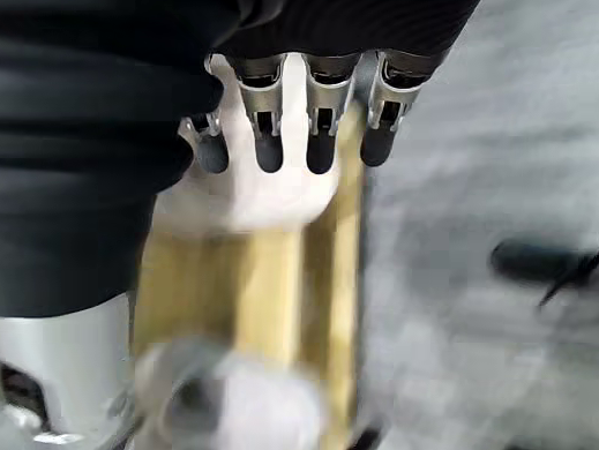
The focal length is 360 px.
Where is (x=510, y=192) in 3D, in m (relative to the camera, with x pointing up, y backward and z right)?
(0.056, -0.620, 0.359)

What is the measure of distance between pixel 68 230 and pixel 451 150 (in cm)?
72.0

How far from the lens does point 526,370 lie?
0.563m

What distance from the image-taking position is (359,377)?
71.1cm

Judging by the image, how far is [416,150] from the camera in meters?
0.729

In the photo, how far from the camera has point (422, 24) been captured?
0.073 meters

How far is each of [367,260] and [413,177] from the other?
19.0 cm

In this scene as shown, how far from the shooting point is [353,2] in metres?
0.066

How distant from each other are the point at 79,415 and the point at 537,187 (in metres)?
0.683

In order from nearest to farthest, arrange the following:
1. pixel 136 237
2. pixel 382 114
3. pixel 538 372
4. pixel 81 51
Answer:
pixel 81 51, pixel 136 237, pixel 382 114, pixel 538 372

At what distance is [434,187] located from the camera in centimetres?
69.4

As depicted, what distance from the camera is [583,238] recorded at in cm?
54.8

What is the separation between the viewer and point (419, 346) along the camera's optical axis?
0.659 metres

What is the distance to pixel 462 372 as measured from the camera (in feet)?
2.015

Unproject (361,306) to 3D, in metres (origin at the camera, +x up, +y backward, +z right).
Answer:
(-0.165, -0.731, 0.126)

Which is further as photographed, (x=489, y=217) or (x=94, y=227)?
(x=489, y=217)

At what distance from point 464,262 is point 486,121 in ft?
0.851

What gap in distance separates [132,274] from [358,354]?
0.701 meters

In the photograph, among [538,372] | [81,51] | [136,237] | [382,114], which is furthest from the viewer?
[538,372]

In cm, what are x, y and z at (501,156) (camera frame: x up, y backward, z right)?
(12.0, -63.9, 35.3)

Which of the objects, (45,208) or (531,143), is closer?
(45,208)

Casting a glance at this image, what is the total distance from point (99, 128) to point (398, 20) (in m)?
0.057
